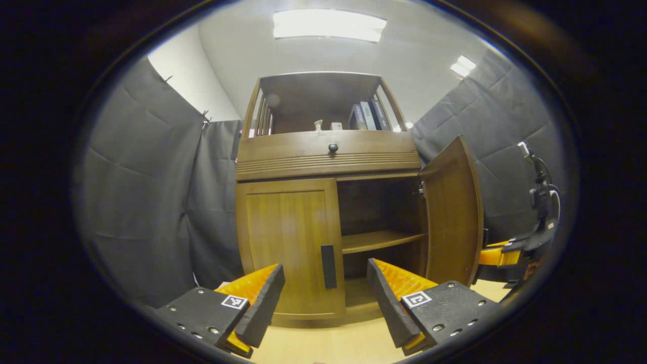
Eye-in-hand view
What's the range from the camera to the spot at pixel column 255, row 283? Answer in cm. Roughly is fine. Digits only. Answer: 10
